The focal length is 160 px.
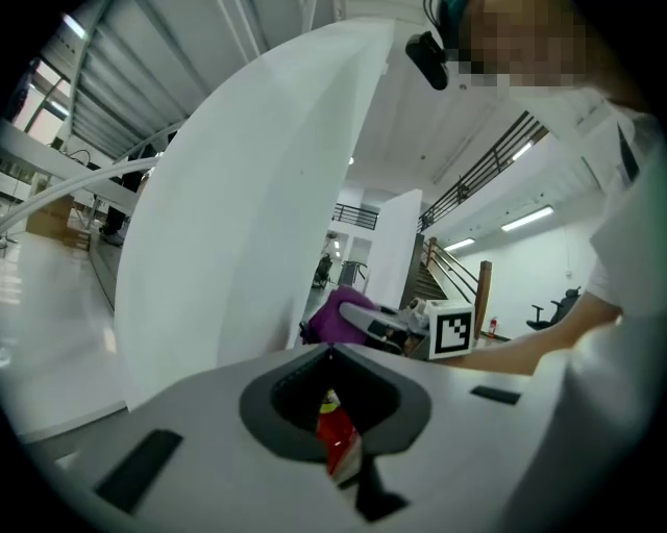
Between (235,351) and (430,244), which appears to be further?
(430,244)

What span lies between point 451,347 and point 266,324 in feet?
0.741

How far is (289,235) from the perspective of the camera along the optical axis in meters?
0.155

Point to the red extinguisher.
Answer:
[337, 440]

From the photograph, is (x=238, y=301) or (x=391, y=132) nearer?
(x=238, y=301)

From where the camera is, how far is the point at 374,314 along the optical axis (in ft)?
0.690

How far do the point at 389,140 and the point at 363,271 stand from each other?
413.1 cm

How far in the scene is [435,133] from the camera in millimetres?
3135

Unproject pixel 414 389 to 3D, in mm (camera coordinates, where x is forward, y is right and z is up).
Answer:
(51, 34, -52)

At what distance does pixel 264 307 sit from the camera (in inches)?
5.53

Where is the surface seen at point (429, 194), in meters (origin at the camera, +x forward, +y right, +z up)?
(4.806, 3.496, 2.595)

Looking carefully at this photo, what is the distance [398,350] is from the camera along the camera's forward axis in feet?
0.633

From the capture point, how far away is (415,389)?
0.051m

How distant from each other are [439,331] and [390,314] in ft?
0.255

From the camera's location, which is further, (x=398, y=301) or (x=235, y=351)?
(x=398, y=301)

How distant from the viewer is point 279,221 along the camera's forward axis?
128 millimetres

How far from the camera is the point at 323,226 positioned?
11.93 inches

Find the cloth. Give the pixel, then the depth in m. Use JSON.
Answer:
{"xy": [337, 319], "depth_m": 0.227}

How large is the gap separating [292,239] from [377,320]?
0.150m
